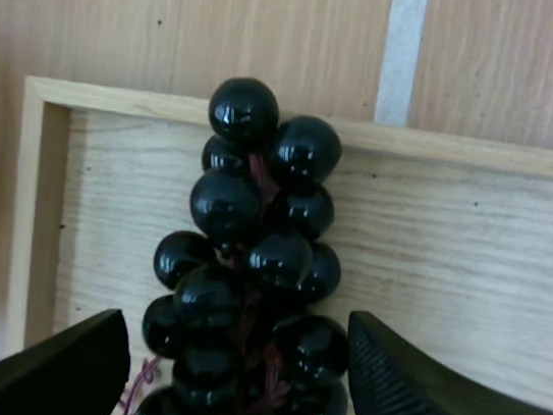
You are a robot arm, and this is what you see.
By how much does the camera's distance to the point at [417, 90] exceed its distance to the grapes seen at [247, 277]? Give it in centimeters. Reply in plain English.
By about 2.8 centimeters.
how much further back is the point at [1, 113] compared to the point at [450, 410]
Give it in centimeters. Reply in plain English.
Estimated 11.3 centimeters.
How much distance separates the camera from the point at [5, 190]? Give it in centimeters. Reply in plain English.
17.5 centimeters from the camera.
